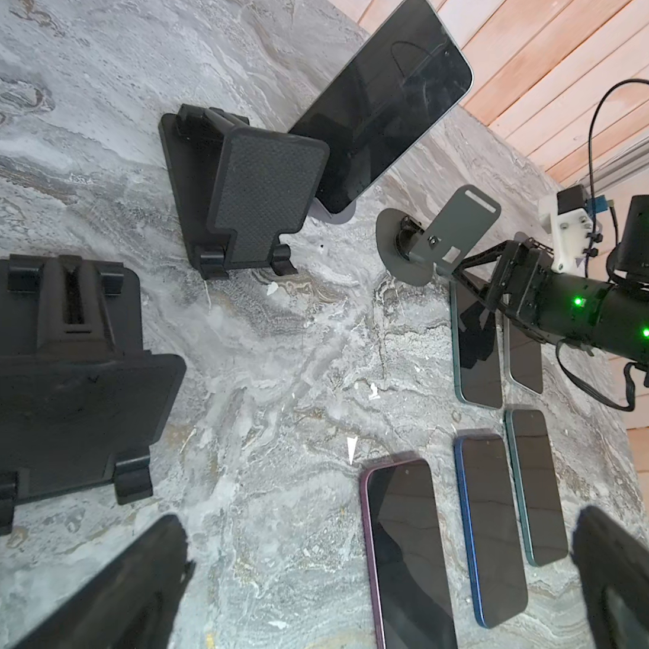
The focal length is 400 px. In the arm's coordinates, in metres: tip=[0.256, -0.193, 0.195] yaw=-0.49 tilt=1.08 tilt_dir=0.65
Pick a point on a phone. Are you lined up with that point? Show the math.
Phone: pixel (411, 603)
Spot straight below the gripper: (170, 527)
Error right in the picture ≈ 0.179 m
Error up in the picture ≈ -0.051 m
Picture right, in the arm's axes = (cos(yaw), sin(yaw)) = (cos(-0.49), sin(-0.49)) = (0.882, -0.471)
Picture up, in the arm's axes = (-sin(yaw), cos(yaw)) = (0.471, 0.882)
Move = error right × picture right + error up × picture up = 0.179 × (0.882, -0.471) + (-0.051) × (0.471, 0.882) = (0.134, -0.129) m
Goal = tip + move = (0.256, -0.193) + (0.134, -0.129) = (0.390, -0.322) m
Length of the move = √(0.134² + (-0.129)²) = 0.186 m
Lined up (within 0.02 m)? 0.186 ≥ 0.02, so no
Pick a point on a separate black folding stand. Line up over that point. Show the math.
Separate black folding stand: pixel (60, 403)
Spot straight below the gripper: (170, 527)
Error right in the picture ≈ -0.065 m
Error up in the picture ≈ 0.040 m
Picture right, in the arm's axes = (cos(yaw), sin(yaw)) = (cos(-0.49), sin(-0.49)) = (0.882, -0.471)
Picture up, in the arm's axes = (-sin(yaw), cos(yaw)) = (0.471, 0.882)
Move = error right × picture right + error up × picture up = -0.065 × (0.882, -0.471) + 0.040 × (0.471, 0.882) = (-0.038, 0.066) m
Goal = tip + move = (0.256, -0.193) + (-0.038, 0.066) = (0.218, -0.127) m
Length of the move = √((-0.038)² + 0.066²) = 0.076 m
Lined up before the move (within 0.02 m)? 0.076 ≥ 0.02, so no
